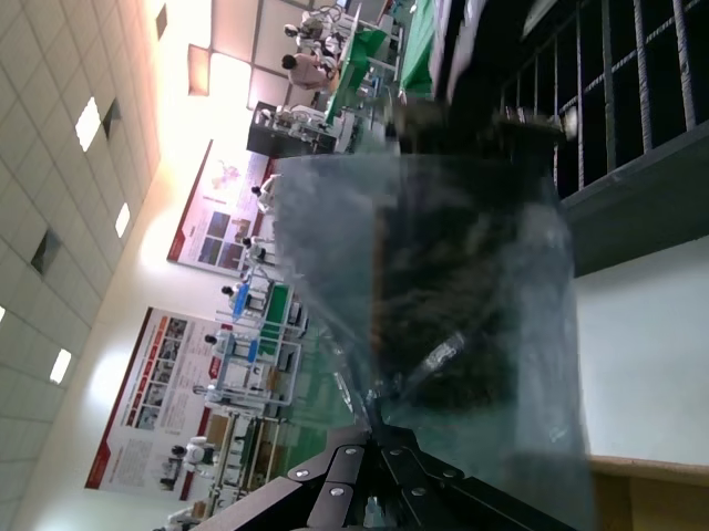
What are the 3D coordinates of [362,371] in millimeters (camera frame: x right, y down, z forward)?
(5, 46, 184)

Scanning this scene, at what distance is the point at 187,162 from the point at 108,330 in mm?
3256

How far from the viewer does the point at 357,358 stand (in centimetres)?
18.5

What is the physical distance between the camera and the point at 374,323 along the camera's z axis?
0.190 m

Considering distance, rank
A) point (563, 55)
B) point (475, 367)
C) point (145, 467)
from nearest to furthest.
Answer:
point (475, 367) → point (563, 55) → point (145, 467)

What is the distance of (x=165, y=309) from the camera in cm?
731.2

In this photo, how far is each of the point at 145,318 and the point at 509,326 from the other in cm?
791.9

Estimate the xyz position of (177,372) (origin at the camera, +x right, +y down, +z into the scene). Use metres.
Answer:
(-2.791, 1.749, 6.957)

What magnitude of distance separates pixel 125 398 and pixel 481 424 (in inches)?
307.46

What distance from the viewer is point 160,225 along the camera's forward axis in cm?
770.3

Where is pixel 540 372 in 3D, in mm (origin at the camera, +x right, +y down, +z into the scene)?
(88, 51, 201)

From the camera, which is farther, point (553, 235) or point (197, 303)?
point (197, 303)

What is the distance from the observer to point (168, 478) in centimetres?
672.4

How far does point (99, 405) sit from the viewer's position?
6.751 m

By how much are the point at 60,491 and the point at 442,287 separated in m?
8.273

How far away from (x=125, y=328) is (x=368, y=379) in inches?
314.23

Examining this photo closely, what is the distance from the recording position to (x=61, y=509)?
20.775ft

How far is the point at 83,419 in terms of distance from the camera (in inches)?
262.71

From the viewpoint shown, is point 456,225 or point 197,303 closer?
point 456,225

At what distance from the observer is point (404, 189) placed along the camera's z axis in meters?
0.202

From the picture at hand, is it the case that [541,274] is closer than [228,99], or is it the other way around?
[541,274]

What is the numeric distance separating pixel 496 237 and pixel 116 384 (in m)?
7.899

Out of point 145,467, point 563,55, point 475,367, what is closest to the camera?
point 475,367
